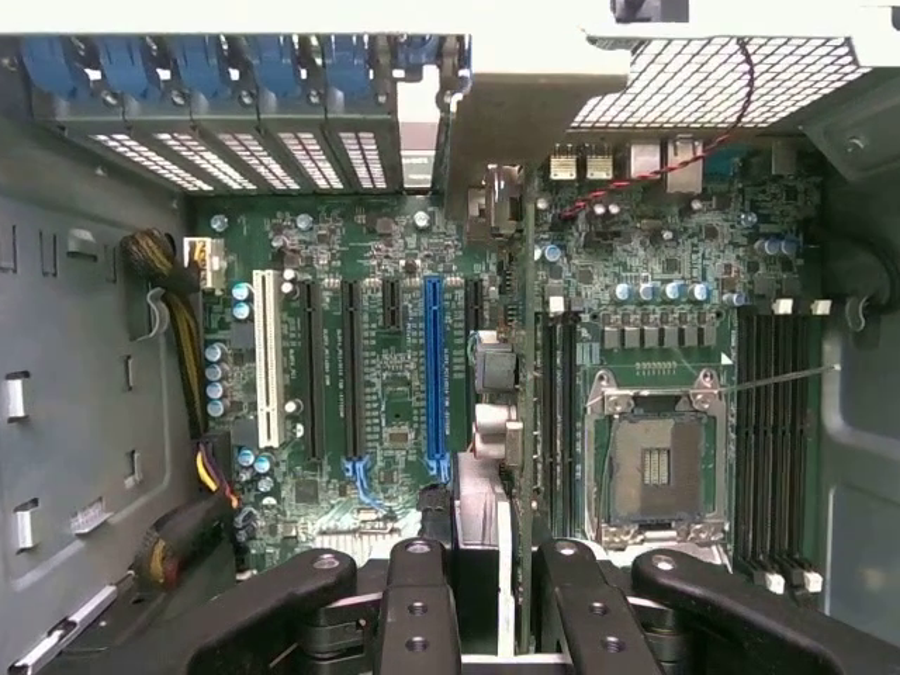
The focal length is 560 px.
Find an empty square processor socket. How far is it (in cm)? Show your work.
Position in the image: (646, 464)
Edge pixels: (587, 458), (726, 458)
Apparent size = 726 − 587 = 139 px
Actual size ≈ 7.5 cm
Depth = focal length × actual size / apparent size = 560 × 7.5 / 139 = 30.2 cm
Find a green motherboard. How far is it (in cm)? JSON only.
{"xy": [380, 352], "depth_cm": 27.9}
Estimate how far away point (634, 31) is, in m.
0.131
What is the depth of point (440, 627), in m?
0.080
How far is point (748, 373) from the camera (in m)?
0.288
